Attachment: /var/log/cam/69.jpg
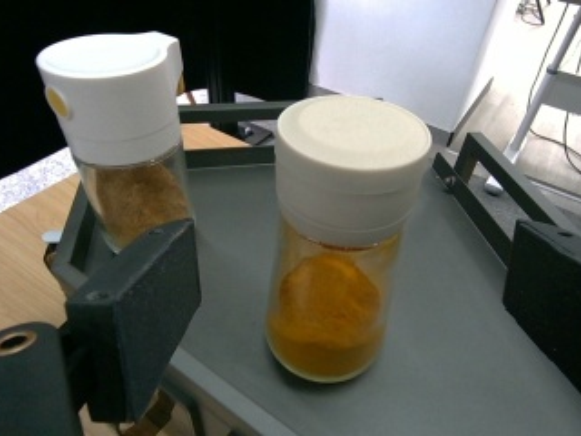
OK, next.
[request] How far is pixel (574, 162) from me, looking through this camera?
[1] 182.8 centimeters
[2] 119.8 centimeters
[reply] [1] 182.8 centimeters
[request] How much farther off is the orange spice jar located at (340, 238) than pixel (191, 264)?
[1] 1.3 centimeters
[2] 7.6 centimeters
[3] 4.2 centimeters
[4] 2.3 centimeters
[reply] [3] 4.2 centimeters
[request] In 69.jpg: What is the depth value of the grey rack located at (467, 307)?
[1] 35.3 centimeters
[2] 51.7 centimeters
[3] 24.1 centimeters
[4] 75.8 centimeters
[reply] [3] 24.1 centimeters
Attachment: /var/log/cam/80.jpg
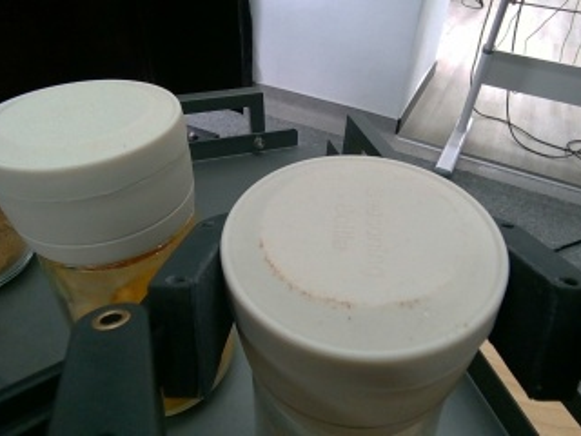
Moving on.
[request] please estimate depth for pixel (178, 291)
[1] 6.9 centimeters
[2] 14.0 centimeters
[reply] [1] 6.9 centimeters
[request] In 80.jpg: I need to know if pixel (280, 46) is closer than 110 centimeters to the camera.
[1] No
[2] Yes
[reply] [1] No
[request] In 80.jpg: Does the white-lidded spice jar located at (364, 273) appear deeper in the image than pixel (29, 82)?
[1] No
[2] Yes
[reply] [1] No
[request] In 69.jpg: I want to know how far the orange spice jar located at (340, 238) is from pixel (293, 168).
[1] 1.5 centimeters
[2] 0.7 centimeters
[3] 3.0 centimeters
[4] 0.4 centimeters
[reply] [3] 3.0 centimeters
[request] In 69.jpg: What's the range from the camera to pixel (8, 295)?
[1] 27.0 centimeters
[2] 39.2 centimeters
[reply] [2] 39.2 centimeters
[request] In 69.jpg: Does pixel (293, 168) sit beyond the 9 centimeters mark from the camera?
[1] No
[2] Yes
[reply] [2] Yes
